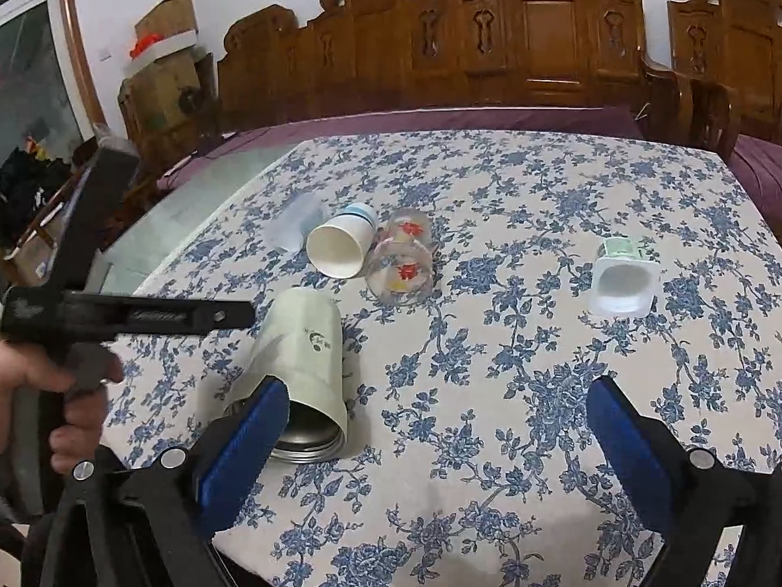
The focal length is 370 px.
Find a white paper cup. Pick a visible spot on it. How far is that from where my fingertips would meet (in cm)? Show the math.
Where the fingertips would meet: at (440, 379), depth ≈ 12.9 cm
White paper cup: at (338, 245), depth ≈ 41.0 cm
Forward = object depth − fingertip depth = 41.0 − 12.9 = 28.1 cm
Right of the fingertips ≈ -11.5 cm
Down from the fingertips ≈ -7.3 cm
Total distance = √(forward² + right² + down²) = √(28.1² + (-11.5)² + (-7.3)²) = 31.2 cm
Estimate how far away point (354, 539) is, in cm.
20.7
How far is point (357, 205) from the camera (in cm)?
45.4
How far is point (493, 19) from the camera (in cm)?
112.6
